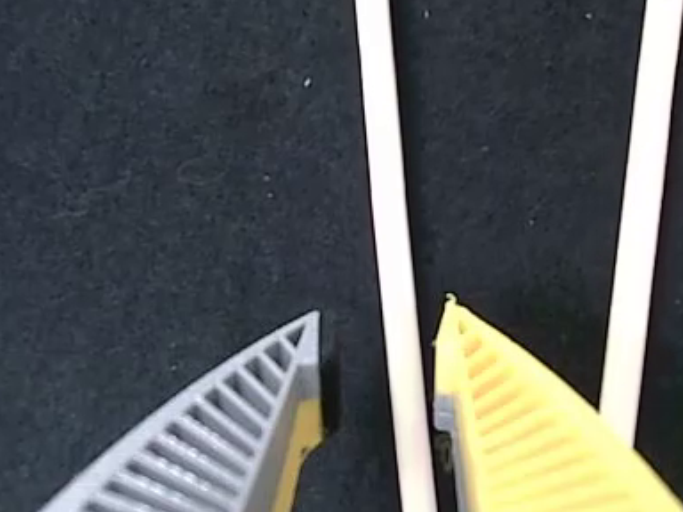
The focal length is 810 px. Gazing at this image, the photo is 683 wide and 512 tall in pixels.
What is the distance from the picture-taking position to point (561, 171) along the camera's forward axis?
13.6 centimetres

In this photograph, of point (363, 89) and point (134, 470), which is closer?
point (134, 470)

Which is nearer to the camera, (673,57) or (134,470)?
(134,470)

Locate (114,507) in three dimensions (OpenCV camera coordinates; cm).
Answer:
(-2.4, 2.7, 9.1)

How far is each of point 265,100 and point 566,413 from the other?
0.253 feet

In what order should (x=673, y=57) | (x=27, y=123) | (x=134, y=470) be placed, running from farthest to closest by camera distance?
(x=27, y=123) > (x=673, y=57) > (x=134, y=470)

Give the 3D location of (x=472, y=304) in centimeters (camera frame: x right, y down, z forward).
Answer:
(2.2, 0.8, 13.7)

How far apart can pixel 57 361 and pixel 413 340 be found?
6.5 centimetres

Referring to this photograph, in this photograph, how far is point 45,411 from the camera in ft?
0.49

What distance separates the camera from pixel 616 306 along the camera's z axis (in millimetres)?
131

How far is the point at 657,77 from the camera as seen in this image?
0.13 m

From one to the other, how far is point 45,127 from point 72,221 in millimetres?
19

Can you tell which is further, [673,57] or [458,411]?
[673,57]

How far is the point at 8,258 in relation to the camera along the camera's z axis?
0.501 ft

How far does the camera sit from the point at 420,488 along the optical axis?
0.13 metres

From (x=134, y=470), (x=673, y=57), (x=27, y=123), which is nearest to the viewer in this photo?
(x=134, y=470)

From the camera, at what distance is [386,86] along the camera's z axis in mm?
139

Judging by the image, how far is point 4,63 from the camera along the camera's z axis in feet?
0.51

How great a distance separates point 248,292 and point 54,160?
0.147 ft

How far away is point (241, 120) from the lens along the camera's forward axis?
0.15 meters

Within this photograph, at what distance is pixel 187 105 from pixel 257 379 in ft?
0.19

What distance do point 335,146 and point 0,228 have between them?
65mm

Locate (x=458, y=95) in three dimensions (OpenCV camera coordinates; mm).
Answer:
(20, -28, 140)
